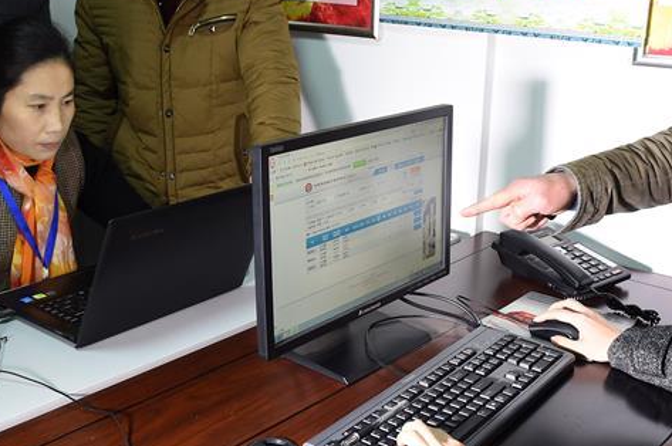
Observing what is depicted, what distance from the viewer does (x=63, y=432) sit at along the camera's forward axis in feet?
3.86

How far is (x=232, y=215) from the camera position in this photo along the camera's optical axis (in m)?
1.51

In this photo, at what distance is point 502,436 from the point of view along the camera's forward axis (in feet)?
3.82

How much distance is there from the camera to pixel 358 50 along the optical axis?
2.33 m

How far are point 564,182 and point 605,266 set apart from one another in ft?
0.81

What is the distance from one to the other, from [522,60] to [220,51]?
82 centimetres

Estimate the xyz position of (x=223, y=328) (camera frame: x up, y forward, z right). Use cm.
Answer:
(-19, 151, -20)

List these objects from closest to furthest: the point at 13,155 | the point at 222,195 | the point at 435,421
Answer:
the point at 435,421, the point at 222,195, the point at 13,155

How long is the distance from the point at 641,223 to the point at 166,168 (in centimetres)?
127

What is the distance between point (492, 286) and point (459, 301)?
0.41ft

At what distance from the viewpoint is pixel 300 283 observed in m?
1.26

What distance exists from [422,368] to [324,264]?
219 millimetres

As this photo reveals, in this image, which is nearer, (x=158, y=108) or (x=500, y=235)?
(x=500, y=235)

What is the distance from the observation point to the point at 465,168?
2.19 m

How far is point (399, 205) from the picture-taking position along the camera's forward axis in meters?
1.43

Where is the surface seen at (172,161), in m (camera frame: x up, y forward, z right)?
(0.18, 2.35, -0.46)

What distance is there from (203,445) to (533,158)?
1.22 meters

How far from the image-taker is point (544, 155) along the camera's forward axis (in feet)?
6.68

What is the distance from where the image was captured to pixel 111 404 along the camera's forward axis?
1254mm

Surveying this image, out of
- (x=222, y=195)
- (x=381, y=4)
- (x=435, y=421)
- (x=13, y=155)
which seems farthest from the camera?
(x=381, y=4)

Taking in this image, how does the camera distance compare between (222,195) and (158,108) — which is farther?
(158,108)

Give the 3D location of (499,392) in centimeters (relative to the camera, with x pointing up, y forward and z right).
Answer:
(-25, 123, 24)

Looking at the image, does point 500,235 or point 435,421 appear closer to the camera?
point 435,421
